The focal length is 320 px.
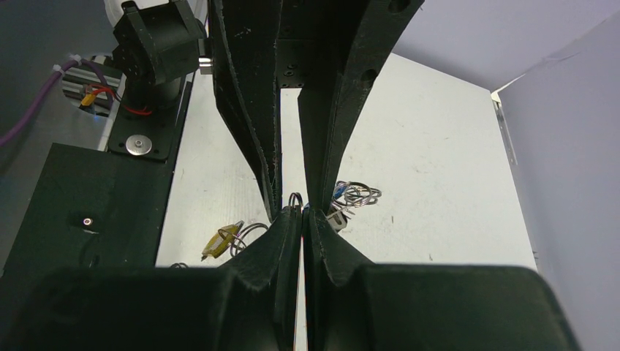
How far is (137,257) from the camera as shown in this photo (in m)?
0.355

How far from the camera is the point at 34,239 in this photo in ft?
1.055

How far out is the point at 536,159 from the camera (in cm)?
72.3

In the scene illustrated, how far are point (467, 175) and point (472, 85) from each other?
284 mm

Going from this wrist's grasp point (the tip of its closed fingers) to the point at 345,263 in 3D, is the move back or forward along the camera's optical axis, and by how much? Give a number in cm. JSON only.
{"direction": "back", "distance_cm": 6.8}

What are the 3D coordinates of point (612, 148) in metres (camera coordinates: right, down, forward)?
(0.573, -0.049, 0.590)

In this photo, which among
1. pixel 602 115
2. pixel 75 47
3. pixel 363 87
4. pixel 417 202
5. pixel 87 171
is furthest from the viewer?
pixel 602 115

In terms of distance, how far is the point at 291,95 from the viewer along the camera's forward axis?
1.771 ft

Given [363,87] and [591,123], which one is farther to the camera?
[591,123]

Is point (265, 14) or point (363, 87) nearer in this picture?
point (265, 14)

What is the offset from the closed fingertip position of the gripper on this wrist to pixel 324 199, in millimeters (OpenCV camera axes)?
(12, -6, 14)

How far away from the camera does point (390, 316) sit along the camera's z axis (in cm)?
3.2

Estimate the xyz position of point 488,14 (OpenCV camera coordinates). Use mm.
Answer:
(364, -323, 631)

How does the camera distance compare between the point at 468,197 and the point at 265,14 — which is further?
the point at 468,197

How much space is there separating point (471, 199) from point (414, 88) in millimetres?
262

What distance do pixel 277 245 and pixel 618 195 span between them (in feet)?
2.447

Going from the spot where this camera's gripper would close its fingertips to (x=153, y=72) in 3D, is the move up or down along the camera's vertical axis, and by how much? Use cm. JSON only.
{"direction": "up", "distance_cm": 12.4}

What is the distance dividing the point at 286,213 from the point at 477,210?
23.87 inches

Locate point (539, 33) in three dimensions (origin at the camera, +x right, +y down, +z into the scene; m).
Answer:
(0.494, -0.303, 0.669)

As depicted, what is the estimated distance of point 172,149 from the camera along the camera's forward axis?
1.378 feet

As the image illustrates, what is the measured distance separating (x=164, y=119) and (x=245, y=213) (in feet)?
0.544

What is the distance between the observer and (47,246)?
0.324 meters

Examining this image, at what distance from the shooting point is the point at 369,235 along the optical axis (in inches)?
19.58

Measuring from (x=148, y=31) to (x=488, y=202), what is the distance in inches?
25.90

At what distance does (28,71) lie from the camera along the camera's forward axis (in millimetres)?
381

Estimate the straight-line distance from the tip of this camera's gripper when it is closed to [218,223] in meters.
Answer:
0.286

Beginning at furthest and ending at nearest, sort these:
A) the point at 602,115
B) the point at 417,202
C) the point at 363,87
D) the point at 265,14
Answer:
1. the point at 602,115
2. the point at 417,202
3. the point at 363,87
4. the point at 265,14
